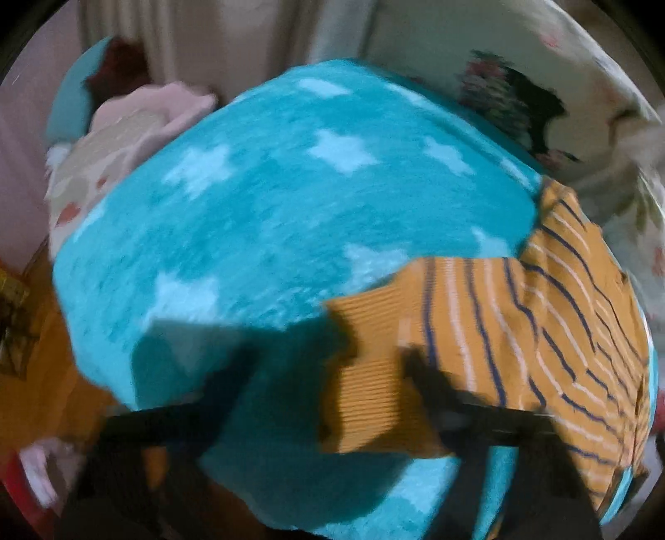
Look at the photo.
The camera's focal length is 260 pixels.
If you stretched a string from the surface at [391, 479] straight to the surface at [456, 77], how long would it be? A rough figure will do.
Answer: 42 cm
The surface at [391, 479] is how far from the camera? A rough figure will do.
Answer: 10 cm
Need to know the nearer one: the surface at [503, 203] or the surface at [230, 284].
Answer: the surface at [230, 284]
